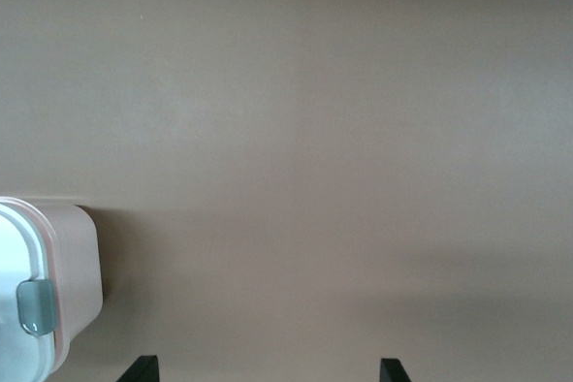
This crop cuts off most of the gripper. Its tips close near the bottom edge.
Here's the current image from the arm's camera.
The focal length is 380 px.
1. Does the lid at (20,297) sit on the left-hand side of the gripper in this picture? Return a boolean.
true
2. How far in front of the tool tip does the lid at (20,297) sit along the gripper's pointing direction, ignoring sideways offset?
272 millimetres.
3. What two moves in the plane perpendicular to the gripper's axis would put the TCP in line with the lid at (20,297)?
312 millimetres to the left / 49 millimetres down.
